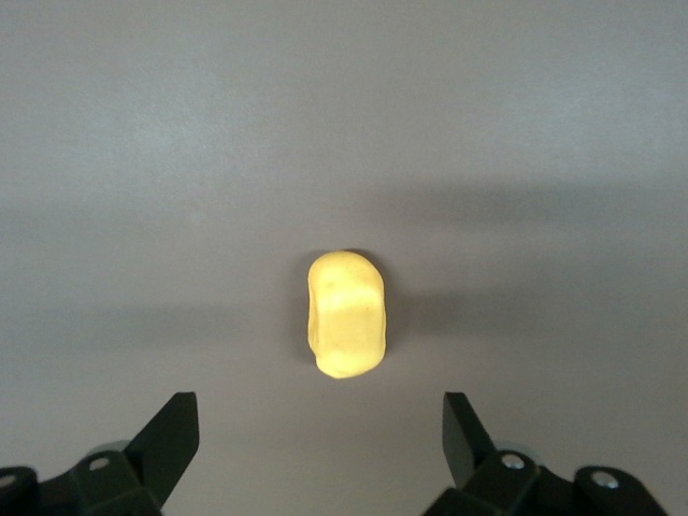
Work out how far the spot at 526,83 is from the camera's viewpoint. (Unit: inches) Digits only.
11.3
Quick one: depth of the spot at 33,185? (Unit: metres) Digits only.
0.313
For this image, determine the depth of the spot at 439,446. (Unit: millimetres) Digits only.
349
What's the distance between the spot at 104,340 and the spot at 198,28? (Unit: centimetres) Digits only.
25.0
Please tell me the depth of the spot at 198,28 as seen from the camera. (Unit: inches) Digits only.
11.3
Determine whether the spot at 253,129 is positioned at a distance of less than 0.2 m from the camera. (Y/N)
N.
